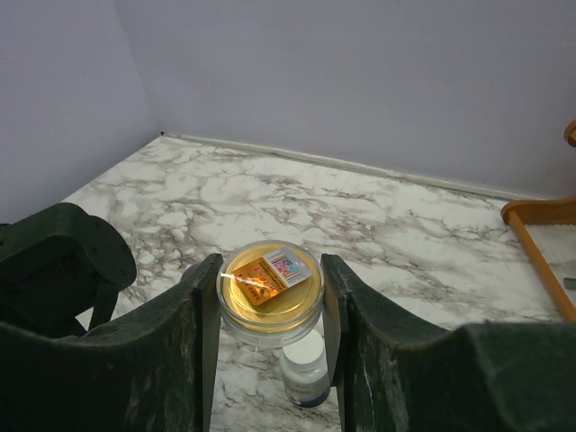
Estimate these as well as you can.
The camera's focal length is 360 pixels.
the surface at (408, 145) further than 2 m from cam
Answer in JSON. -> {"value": false}
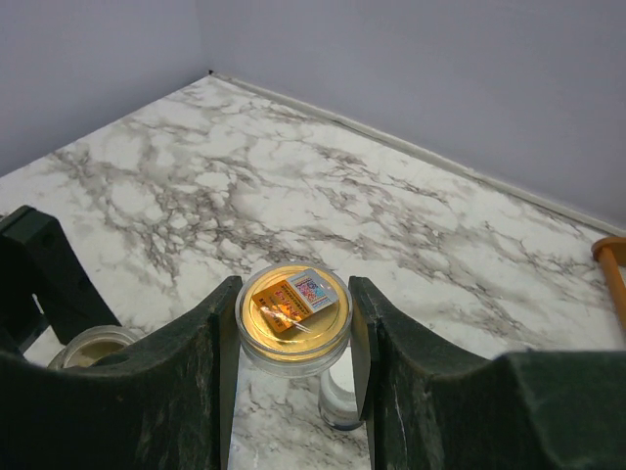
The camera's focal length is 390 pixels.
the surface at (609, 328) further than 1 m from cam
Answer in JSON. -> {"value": false}
